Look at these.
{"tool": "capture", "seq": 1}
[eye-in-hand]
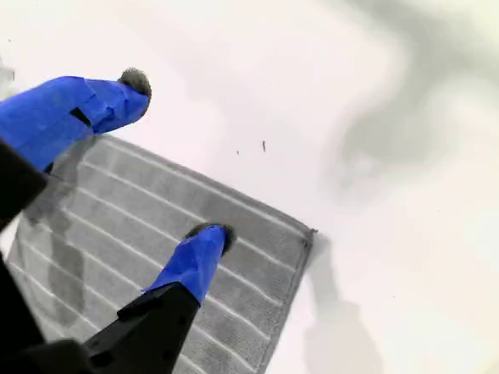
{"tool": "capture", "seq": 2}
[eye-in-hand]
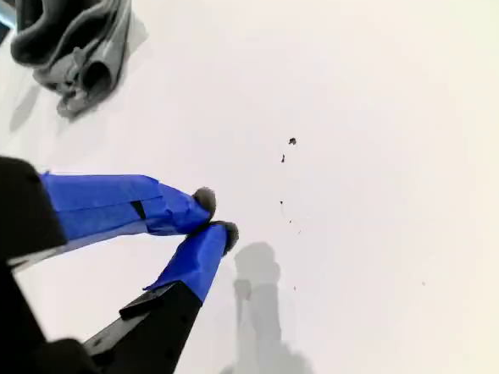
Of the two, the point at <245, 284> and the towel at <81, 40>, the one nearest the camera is the point at <245, 284>.
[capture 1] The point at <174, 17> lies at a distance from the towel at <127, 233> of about 190 mm.
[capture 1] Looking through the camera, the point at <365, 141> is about 249 mm away.
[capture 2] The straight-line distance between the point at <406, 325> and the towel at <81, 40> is 309 mm.
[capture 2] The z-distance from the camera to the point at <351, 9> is 165 mm.
